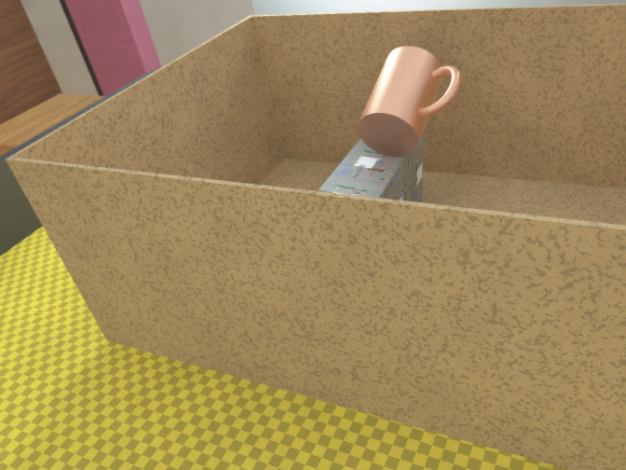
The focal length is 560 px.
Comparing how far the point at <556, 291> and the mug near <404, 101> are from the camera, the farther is the mug near <404, 101>.
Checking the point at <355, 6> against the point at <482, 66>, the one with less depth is the point at <482, 66>.
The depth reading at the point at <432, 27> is 65.2 centimeters.
